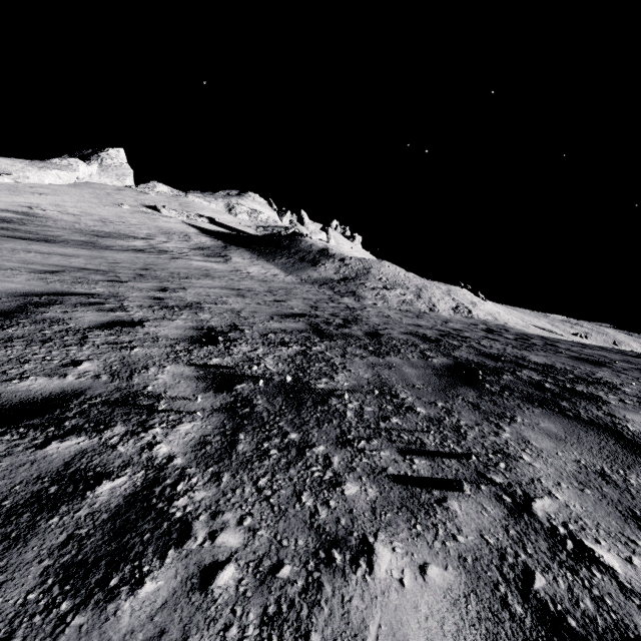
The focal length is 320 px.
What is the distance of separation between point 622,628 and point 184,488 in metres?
1.63

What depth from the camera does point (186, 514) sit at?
1.25m

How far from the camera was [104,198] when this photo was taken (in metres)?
31.6

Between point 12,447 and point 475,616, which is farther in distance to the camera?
point 12,447

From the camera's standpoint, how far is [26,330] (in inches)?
115

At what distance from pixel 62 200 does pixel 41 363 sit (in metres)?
31.8

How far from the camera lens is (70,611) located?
2.87 ft

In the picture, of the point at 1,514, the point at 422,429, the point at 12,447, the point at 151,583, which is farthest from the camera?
the point at 422,429

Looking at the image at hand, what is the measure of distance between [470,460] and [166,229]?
31.4m

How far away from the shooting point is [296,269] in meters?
20.9

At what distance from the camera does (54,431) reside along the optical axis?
1.63 meters

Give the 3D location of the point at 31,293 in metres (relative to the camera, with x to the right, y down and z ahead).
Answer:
(-4.12, -0.38, 4.57)

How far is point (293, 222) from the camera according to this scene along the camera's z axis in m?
31.6

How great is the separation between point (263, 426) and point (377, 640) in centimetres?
127

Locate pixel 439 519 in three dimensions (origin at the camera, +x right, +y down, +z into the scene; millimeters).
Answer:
(502, 841, 1355)

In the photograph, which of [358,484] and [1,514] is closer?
[1,514]

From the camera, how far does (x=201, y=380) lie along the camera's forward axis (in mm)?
2619

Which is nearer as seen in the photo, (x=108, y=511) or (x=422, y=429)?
(x=108, y=511)

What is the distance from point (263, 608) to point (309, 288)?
14.6 metres

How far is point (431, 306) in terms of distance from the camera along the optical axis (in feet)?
59.7

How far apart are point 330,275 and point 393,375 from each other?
56.7 feet

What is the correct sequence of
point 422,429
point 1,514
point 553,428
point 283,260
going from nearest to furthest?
1. point 1,514
2. point 422,429
3. point 553,428
4. point 283,260

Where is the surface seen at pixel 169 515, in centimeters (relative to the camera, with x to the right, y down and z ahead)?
(-58, 75, 124)
